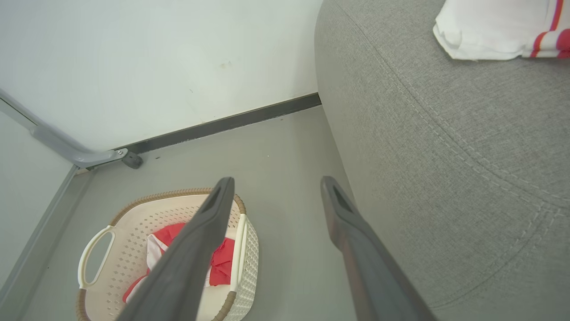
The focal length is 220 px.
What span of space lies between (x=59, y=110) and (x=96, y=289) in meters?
0.57

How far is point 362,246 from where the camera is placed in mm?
70

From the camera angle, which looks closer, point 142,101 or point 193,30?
point 193,30

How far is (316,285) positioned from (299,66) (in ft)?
1.72

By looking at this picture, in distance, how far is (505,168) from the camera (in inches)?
5.04

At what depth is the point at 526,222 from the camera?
12.0 cm

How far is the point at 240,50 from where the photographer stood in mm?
523

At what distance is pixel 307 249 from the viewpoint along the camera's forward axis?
441 millimetres

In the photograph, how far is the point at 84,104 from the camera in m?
0.59

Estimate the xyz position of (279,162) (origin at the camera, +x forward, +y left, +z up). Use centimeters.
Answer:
(58.7, 1.9, 4.4)

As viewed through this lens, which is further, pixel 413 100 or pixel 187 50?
pixel 187 50

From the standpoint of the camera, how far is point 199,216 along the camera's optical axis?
8.3cm

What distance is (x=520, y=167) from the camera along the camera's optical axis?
0.407 feet

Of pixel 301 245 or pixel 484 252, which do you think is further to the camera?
pixel 301 245

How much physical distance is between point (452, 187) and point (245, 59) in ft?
1.79

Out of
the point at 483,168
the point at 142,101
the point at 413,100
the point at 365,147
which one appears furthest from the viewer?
the point at 142,101

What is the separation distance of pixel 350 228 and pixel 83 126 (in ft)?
2.94

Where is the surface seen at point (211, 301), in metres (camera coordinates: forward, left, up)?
(0.422, 0.150, -0.245)

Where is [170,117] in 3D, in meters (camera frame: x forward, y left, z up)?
(0.657, 0.359, 0.188)

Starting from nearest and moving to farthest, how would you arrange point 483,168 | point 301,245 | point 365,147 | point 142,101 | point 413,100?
point 483,168 → point 413,100 → point 365,147 → point 301,245 → point 142,101

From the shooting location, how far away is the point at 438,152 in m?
0.16

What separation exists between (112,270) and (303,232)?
0.38 meters

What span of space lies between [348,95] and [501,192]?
199 millimetres
